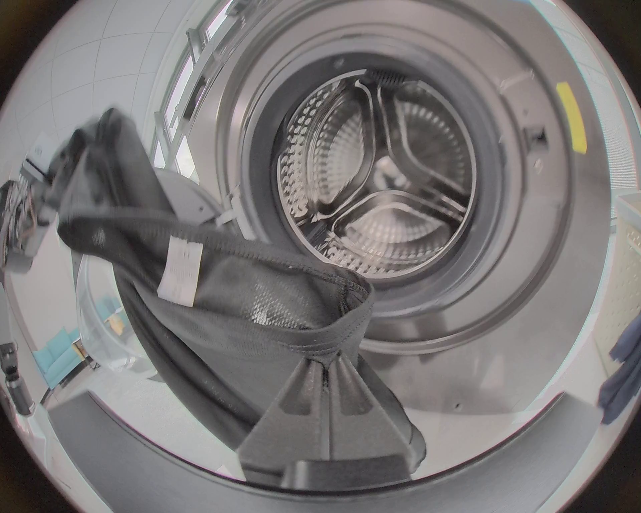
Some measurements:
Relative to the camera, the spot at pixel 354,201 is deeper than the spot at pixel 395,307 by 27 cm.
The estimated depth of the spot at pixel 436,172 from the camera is 33 cm.
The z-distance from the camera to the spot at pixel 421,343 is 20 cm.
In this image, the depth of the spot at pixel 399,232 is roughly 44 cm.
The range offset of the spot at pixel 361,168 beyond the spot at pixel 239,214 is 12 cm.
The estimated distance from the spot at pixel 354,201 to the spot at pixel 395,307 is 34 cm.
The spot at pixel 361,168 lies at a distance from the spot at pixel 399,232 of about 19 cm.
